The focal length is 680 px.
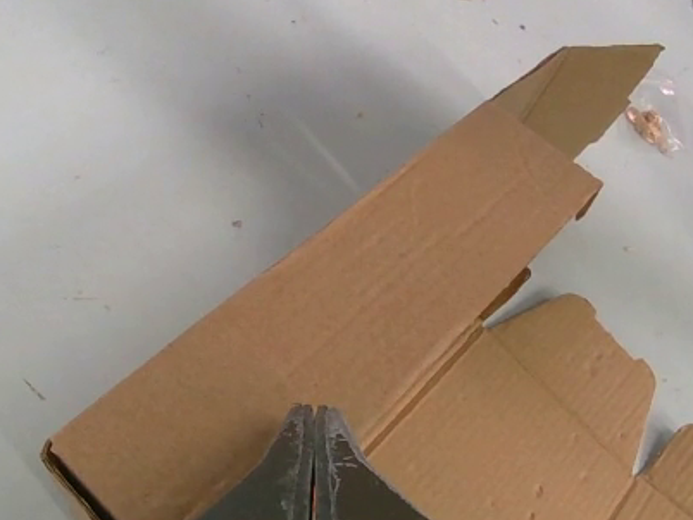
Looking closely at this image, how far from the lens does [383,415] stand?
16.2 cm

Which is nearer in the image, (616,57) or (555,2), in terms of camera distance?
(616,57)

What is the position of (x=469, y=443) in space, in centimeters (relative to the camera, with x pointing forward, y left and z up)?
(26.7, -4.9, -7.4)

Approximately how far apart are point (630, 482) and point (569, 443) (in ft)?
0.103

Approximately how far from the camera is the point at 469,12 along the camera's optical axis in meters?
0.406

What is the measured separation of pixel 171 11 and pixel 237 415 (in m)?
0.248

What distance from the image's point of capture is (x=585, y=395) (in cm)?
29.7

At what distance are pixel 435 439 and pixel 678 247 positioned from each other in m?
0.190

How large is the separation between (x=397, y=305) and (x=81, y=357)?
0.127 m

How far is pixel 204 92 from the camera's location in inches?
12.49

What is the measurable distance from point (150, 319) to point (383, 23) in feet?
0.711

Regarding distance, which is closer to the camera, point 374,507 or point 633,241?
point 374,507

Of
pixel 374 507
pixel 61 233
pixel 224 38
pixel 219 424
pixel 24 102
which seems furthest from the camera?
pixel 224 38

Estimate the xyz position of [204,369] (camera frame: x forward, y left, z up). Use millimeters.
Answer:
(157, 34, -26)

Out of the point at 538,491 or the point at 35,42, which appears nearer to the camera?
the point at 538,491

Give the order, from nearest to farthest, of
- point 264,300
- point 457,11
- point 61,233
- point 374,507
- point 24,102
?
point 374,507, point 264,300, point 61,233, point 24,102, point 457,11

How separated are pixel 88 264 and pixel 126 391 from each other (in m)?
0.125

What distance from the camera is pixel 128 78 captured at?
0.307m

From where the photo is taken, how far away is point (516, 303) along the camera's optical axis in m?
0.312

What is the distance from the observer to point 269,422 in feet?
0.502

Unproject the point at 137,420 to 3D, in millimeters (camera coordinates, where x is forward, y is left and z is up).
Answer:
(145, 46, -36)

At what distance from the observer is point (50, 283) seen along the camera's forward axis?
0.249 m

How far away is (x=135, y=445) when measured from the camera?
0.141 m
